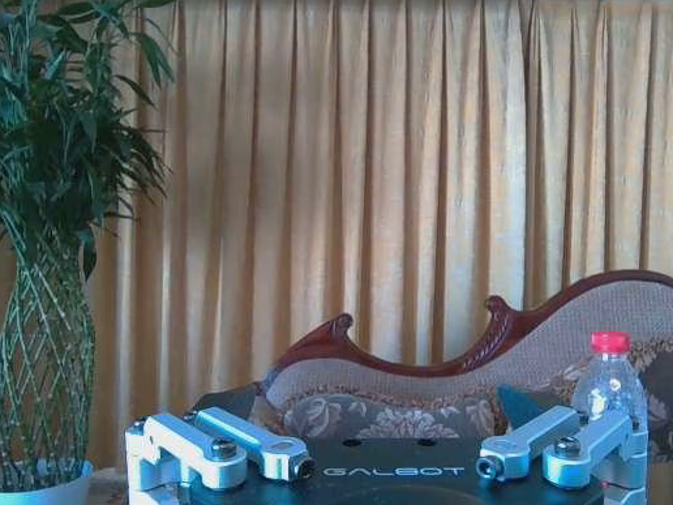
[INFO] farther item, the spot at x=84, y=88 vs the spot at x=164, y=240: the spot at x=164, y=240
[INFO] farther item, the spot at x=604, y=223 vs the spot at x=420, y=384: the spot at x=604, y=223
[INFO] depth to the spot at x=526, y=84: 8 ft
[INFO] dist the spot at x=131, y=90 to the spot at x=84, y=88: 2 ft
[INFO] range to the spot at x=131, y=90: 8 ft
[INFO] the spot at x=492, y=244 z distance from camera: 8 ft
